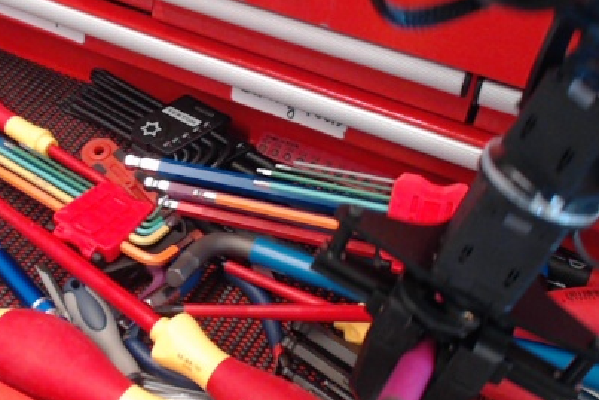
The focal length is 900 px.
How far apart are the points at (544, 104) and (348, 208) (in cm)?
7.7
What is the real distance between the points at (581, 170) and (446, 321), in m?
0.08
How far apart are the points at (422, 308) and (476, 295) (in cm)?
2.3
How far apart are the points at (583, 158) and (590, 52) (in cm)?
4.3
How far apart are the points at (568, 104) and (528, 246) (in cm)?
4.7
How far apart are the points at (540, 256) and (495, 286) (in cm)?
1.8
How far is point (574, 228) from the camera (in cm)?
27.0
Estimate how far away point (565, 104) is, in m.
0.26
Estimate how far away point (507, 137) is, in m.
0.28
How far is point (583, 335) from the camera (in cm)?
30.3
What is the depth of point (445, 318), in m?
0.32
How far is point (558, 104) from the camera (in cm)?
26.3
